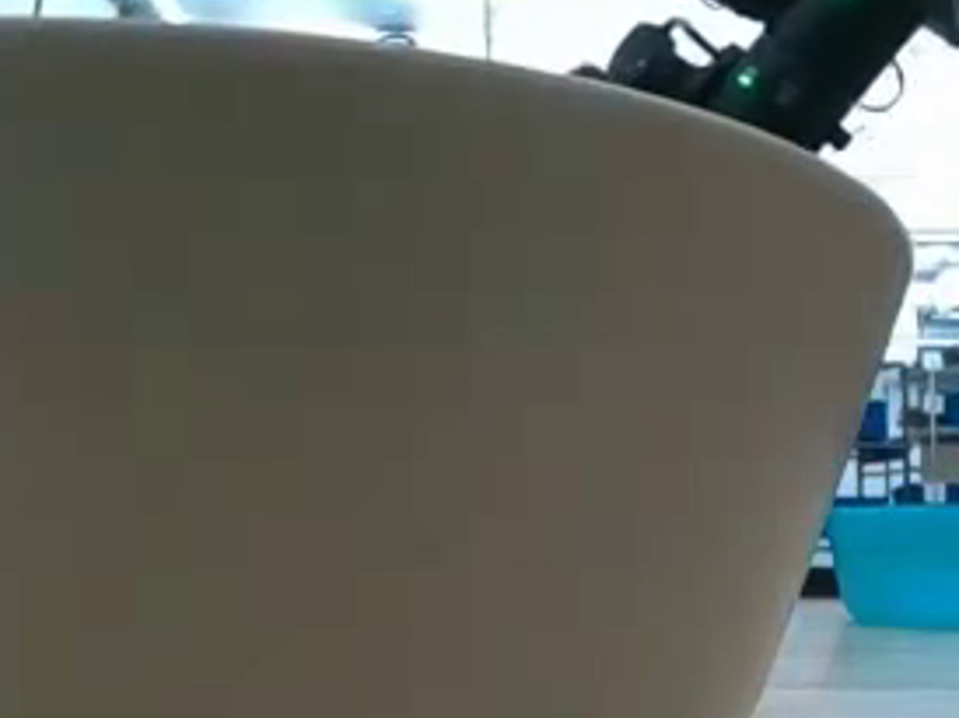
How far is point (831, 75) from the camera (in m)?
0.509
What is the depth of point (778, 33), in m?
0.515
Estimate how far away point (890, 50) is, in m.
0.513
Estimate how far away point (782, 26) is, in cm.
51.4
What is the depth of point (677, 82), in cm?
55.6
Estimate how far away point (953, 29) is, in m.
0.495
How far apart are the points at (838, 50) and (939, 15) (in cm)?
4.3
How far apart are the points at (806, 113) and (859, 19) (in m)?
0.045
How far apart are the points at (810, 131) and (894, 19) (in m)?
0.058
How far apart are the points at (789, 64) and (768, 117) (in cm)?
2.4
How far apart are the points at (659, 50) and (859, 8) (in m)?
0.099
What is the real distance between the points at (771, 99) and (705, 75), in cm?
4.4
